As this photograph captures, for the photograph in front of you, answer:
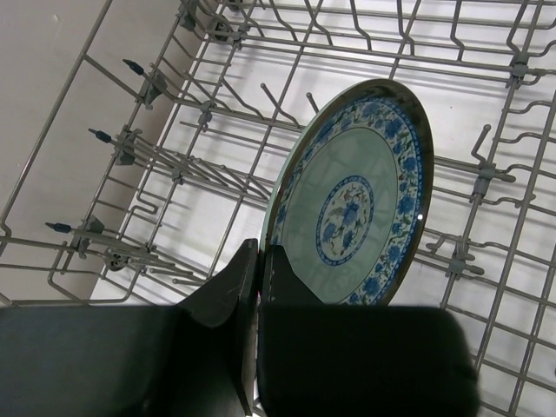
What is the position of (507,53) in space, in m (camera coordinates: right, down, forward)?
(0.218, -0.150, 0.320)

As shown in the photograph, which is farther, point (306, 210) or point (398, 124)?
point (398, 124)

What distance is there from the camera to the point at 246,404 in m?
0.09

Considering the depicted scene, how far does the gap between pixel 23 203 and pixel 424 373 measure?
38.6 cm

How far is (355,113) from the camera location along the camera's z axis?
0.17m

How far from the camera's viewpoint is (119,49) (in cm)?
35.6

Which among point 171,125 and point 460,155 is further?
point 171,125

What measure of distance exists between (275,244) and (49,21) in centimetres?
32.6

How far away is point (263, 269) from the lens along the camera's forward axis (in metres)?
0.12

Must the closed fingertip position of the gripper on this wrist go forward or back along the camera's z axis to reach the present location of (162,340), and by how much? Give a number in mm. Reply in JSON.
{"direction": "back", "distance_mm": 112}

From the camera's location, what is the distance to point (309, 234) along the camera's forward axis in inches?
7.00

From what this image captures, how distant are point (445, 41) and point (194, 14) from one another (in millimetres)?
288

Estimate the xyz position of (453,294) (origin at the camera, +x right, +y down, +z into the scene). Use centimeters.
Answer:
(15.5, 7.3, 30.0)

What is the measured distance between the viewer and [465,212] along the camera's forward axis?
306mm

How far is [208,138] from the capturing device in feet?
1.42

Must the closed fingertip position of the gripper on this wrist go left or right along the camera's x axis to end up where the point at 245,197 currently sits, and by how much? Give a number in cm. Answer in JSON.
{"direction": "left", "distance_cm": 3.2}

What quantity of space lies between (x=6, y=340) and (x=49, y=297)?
459 millimetres

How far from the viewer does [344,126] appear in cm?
17.0

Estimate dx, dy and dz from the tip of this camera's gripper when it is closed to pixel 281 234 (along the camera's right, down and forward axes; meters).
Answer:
(0.008, -0.006, 0.007)

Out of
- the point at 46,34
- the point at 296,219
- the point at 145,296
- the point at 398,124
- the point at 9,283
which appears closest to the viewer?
the point at 296,219

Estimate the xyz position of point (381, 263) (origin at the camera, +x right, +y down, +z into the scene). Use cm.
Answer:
(6.8, 3.4, 22.2)

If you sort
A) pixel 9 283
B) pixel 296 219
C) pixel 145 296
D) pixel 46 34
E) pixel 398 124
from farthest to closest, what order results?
pixel 145 296 > pixel 9 283 > pixel 46 34 > pixel 398 124 > pixel 296 219

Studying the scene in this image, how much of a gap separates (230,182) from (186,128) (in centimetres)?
9.4

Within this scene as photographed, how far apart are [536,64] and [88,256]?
19.75 inches

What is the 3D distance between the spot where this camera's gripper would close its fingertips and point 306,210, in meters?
0.03

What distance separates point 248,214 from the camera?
39.6 cm

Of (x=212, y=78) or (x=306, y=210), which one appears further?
(x=212, y=78)
